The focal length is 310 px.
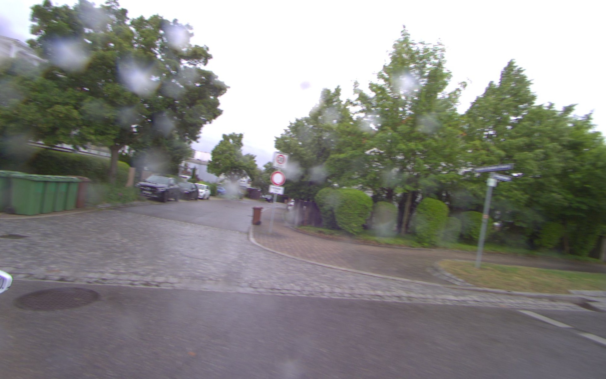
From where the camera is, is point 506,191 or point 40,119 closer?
point 40,119

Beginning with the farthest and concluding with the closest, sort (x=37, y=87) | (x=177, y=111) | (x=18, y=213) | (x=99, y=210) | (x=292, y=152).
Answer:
1. (x=292, y=152)
2. (x=177, y=111)
3. (x=99, y=210)
4. (x=37, y=87)
5. (x=18, y=213)

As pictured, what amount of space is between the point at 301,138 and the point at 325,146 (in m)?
2.30

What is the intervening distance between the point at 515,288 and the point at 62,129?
13770 mm

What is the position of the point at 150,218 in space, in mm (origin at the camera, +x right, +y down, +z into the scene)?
(-5850, 746, 11861)

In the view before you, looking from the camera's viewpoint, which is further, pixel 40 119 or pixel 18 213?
pixel 40 119

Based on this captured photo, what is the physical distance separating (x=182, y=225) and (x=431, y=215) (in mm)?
10226

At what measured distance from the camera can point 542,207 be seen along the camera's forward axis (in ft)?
48.9

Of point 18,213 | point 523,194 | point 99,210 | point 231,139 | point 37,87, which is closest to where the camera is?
point 18,213

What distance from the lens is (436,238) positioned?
1358cm

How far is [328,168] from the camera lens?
61.0ft

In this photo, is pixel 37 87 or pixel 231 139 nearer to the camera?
pixel 37 87

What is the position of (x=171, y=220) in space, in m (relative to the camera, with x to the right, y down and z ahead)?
(-5.27, 0.85, 12.33)

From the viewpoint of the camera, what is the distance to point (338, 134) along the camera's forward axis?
17.5 metres

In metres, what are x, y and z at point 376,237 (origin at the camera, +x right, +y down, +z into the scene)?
(3.35, 1.76, 14.53)

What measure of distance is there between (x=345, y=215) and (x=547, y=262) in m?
9.13

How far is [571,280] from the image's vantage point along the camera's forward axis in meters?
8.20

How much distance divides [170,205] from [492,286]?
17061 millimetres

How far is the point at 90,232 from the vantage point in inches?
295

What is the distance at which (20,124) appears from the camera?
1022 cm

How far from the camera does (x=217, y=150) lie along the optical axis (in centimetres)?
4614

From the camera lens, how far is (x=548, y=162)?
14466 mm

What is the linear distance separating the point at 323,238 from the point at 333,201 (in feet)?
6.21
